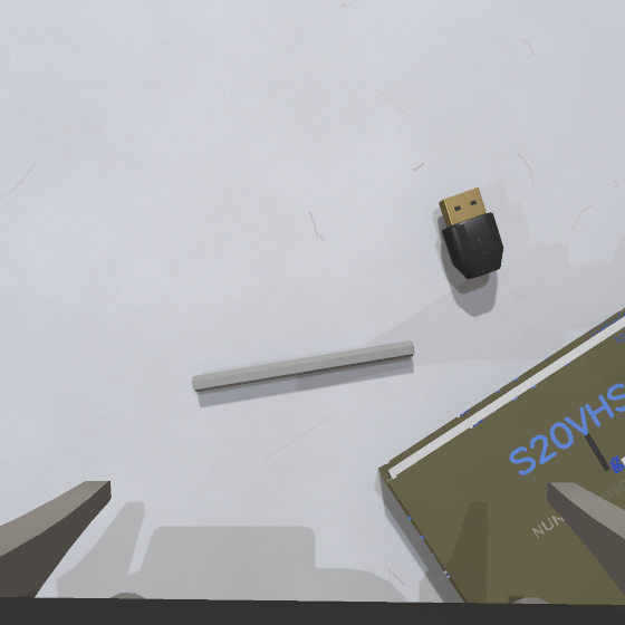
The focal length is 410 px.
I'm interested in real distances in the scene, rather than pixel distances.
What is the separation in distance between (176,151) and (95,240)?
0.038 meters

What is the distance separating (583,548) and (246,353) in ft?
0.410

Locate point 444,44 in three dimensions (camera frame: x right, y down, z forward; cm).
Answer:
(4.2, -8.5, 13.1)

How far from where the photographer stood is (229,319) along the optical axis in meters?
0.134

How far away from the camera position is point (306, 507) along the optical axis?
5.50 inches

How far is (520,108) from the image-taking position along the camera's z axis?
0.439 feet

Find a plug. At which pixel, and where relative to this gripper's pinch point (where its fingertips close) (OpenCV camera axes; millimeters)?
(471, 234), offset (45, -65, 28)

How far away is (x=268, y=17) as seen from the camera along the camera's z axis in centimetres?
12.9

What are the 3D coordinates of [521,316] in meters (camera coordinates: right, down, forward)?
(0.070, 0.001, 0.138)

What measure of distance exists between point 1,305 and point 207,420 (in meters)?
0.074

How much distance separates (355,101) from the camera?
0.132m

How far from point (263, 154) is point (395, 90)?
0.153 ft

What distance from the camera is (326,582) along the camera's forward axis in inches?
5.57

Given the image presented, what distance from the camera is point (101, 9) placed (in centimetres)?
12.7

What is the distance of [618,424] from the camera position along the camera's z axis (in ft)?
0.427
